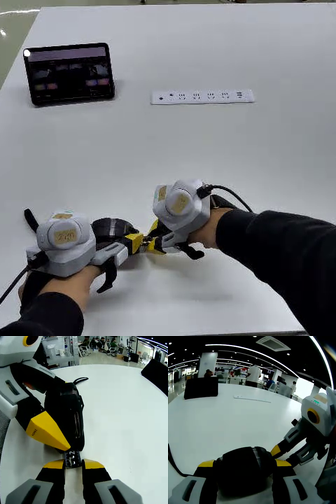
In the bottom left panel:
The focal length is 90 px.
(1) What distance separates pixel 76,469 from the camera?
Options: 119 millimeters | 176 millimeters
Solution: 119 millimeters
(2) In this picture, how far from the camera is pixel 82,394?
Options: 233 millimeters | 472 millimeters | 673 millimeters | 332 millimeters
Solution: 233 millimeters
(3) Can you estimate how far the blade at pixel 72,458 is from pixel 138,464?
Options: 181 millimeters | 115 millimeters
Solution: 115 millimeters
